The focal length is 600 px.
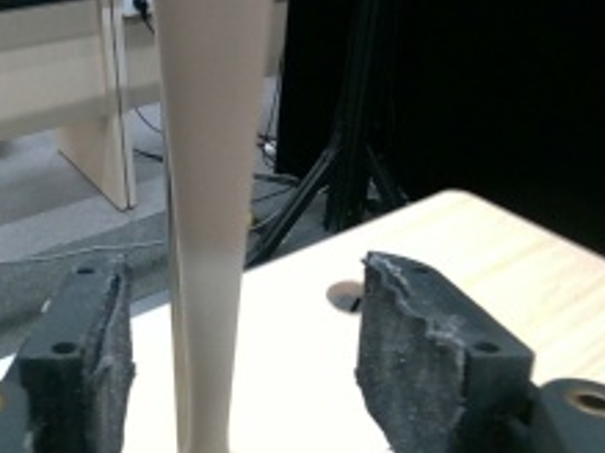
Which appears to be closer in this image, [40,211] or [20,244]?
[20,244]

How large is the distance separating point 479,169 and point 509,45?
252 mm

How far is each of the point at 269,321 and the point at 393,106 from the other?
1.062 meters

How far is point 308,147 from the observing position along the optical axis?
1778 mm

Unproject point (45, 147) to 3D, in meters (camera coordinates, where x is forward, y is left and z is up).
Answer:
(2.122, 0.957, 0.298)

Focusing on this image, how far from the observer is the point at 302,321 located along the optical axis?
521 millimetres

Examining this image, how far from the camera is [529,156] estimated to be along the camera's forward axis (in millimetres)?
1228

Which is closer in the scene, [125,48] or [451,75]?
[451,75]

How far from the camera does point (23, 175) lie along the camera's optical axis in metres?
1.938

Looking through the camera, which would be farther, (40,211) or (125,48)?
(40,211)

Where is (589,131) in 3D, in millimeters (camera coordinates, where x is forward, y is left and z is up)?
(1123, -479, 160)

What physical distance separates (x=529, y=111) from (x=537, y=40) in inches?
4.99

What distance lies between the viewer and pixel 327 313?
53.4 cm

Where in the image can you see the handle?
[208,203]

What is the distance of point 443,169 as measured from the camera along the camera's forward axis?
1.409m

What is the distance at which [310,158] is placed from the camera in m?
1.787

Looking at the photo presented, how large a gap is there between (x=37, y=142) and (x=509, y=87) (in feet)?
5.449

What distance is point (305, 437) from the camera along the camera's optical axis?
0.421 m
